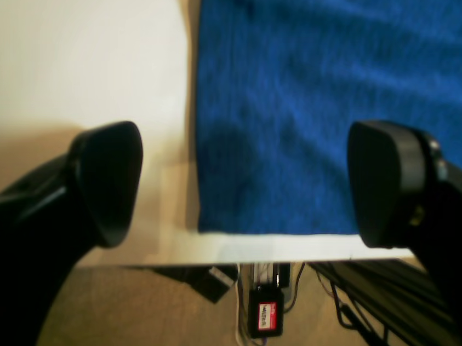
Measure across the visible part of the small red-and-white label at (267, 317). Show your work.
Real size: about 7.4 cm
Edges: (267, 303), (267, 329)
Size in the image = 329 - 303 = 26 px
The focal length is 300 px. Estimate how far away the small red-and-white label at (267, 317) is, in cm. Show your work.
Distance = focal length * real size / size in the image = 300 * 7.4 / 26 = 85.4 cm
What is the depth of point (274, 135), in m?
0.155
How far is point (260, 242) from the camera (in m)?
0.157
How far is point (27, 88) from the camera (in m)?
0.131
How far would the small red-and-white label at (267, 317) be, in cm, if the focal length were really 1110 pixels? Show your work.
Distance = focal length * real size / size in the image = 1110 * 7.4 / 26 = 315.9 cm
